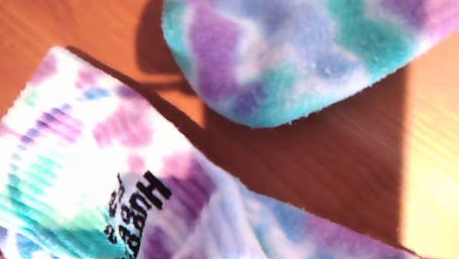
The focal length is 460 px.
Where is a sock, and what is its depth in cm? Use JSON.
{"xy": [279, 31], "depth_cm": 14.9}
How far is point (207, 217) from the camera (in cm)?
13.3
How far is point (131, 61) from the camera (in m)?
0.189
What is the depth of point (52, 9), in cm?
20.0
